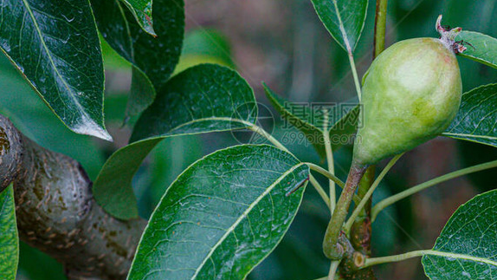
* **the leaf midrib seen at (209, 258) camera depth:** 0.205 m
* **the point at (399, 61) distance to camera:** 0.203 m
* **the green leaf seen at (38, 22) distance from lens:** 0.236 m
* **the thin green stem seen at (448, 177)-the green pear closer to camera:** the green pear
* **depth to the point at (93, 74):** 0.232 m
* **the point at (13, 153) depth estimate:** 0.232 m
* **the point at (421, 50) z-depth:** 0.203 m
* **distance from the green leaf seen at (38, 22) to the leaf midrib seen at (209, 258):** 0.082 m
